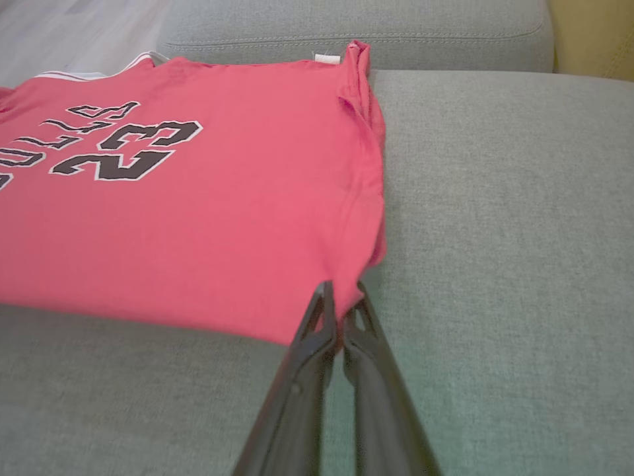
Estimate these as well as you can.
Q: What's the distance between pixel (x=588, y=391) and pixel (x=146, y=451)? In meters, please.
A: approximately 0.216 m
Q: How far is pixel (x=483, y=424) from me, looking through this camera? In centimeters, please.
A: approximately 14.0 cm
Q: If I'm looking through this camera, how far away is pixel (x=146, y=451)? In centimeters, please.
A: approximately 15.1 cm
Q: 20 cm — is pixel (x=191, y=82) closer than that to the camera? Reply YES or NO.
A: NO
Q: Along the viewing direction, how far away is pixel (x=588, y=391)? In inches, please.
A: approximately 5.6 in
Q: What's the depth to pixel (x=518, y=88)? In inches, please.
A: approximately 11.1 in
